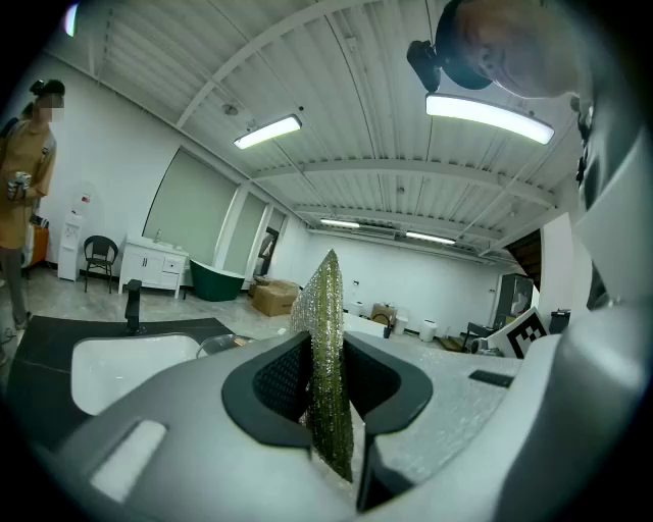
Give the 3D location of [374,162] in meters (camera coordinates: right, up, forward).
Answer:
(0.755, 1.405, 2.005)

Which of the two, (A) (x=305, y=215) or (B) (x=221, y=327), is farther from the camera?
(A) (x=305, y=215)

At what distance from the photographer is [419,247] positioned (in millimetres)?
4159

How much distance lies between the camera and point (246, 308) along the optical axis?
2860 mm

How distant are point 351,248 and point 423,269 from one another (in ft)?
8.18

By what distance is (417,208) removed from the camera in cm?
295.7

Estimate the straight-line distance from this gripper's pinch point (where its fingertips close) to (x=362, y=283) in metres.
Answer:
5.10

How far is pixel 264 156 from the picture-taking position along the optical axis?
2.59m

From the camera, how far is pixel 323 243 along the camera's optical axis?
5825 millimetres

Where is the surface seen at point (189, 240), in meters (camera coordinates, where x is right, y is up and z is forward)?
(-2.705, 0.343, 2.495)

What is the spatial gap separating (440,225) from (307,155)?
3.17 meters

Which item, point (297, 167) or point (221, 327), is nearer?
point (221, 327)

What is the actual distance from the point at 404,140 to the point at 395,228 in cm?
299.3

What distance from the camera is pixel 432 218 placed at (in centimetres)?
307.3

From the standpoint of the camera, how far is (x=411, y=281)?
436.6cm

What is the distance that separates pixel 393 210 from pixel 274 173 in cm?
278.1

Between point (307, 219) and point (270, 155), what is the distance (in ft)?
9.96

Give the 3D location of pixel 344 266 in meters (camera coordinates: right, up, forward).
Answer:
(0.712, -0.332, 5.336)

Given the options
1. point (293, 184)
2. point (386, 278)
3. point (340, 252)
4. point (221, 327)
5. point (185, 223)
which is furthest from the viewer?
point (340, 252)

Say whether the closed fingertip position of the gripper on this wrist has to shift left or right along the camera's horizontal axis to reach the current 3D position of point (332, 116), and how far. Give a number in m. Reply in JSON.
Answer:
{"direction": "right", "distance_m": 0.091}

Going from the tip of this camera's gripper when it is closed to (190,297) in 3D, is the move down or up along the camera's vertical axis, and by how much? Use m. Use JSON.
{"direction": "down", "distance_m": 0.689}

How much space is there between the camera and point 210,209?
2.78 meters

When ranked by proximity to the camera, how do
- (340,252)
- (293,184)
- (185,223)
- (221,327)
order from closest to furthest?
1. (221,327)
2. (185,223)
3. (293,184)
4. (340,252)

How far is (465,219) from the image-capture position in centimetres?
258.0

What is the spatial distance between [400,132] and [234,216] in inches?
140.78

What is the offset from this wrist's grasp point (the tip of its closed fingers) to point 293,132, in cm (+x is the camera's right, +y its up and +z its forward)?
(-45.5, 188.5, 174.4)

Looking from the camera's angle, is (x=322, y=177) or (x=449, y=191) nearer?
(x=449, y=191)
